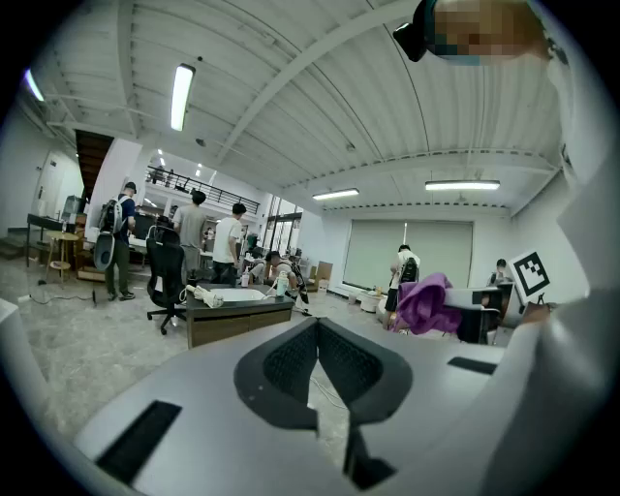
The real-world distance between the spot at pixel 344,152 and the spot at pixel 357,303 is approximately 377 cm.
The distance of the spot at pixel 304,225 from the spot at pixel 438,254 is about 455 cm.
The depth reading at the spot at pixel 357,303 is 399 cm.
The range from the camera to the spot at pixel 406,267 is 205 cm.
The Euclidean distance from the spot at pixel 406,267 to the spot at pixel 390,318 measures 91 cm.
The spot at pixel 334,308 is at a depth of 334 cm.
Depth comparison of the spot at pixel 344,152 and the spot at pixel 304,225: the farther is the spot at pixel 304,225.
